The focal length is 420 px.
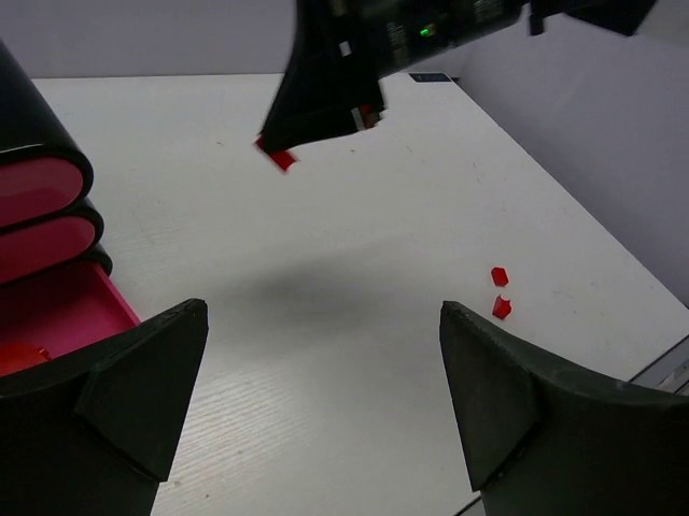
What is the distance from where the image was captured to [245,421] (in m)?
0.38

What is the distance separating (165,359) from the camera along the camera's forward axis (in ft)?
0.38

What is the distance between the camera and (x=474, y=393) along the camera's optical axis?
0.11 metres

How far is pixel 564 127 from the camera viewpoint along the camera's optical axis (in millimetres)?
830

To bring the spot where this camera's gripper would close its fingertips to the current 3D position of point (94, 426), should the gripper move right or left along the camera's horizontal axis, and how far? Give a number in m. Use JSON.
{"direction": "left", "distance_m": 0.042}

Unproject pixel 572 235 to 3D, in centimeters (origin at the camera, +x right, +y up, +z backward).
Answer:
(39.7, 4.4, -70.7)

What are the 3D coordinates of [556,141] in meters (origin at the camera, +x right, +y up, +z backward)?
(0.445, 0.245, -0.850)

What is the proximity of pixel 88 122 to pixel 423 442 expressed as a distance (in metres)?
0.56

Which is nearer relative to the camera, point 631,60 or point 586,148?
point 631,60

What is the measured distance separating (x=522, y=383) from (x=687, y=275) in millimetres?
850

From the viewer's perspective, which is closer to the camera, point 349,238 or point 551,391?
point 551,391

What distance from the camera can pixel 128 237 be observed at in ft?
1.52

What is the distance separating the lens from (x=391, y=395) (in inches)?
17.30

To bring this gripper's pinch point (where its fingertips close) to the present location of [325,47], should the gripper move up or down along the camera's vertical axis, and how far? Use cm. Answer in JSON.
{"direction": "up", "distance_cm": 15.7}

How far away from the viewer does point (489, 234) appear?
2.118 ft

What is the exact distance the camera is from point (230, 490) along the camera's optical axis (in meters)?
0.35

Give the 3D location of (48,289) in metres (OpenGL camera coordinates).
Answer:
(-0.267, -0.026, -0.389)

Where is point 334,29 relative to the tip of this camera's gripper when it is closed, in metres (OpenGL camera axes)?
(0.004, 0.164, -0.116)

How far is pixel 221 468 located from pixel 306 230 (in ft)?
0.96

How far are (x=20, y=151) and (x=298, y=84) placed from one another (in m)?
0.19

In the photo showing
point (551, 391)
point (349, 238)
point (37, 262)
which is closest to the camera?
point (551, 391)

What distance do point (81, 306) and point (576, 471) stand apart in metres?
0.43

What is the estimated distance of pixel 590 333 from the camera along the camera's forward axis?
0.58m

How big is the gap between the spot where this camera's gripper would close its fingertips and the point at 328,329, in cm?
32.2

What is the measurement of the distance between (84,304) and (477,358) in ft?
1.30

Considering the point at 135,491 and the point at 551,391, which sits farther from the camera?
the point at 135,491

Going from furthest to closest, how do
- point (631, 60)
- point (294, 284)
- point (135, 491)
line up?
point (631, 60)
point (294, 284)
point (135, 491)
